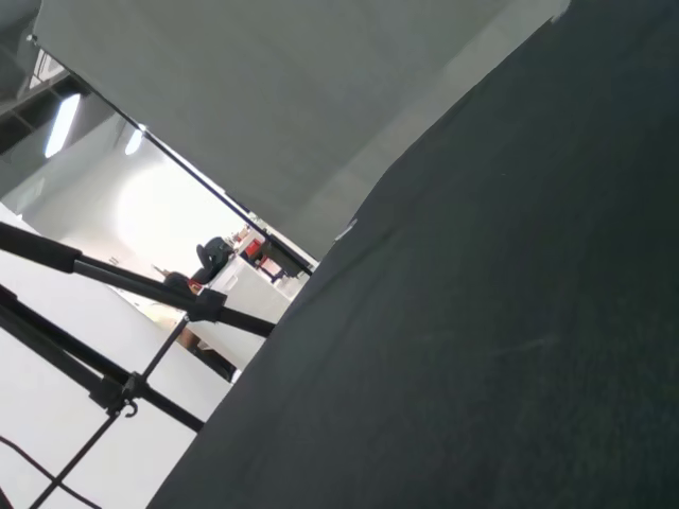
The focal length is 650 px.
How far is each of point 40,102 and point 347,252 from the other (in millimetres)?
7255

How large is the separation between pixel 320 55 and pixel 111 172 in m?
6.860

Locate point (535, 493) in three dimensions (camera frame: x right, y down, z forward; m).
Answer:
(0.050, 0.061, 0.168)

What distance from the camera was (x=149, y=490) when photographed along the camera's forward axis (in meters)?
2.042

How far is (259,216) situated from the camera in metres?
2.260

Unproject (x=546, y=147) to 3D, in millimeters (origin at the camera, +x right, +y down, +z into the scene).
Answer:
(118, -62, 377)

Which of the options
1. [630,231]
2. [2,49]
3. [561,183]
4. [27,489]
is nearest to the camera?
[630,231]

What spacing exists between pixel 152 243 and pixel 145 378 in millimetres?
7553

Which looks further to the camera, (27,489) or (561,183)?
(27,489)

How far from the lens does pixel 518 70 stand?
0.646 meters

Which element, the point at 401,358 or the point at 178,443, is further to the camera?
the point at 178,443

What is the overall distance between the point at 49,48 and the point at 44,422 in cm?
124.7

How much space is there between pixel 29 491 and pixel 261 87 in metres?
1.308

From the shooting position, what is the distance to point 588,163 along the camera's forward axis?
30.7 cm

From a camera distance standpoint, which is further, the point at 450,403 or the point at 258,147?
the point at 258,147

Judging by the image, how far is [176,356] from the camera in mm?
2670

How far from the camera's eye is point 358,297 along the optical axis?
50.4cm

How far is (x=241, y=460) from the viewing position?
1.440 ft

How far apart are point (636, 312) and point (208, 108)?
2.028 metres

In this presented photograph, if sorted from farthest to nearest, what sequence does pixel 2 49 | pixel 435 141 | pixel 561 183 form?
pixel 2 49 → pixel 435 141 → pixel 561 183

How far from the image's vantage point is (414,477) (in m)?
0.226

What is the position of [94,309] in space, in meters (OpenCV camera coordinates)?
(-0.946, 0.205, 2.494)

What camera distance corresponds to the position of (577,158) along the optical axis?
0.322 metres
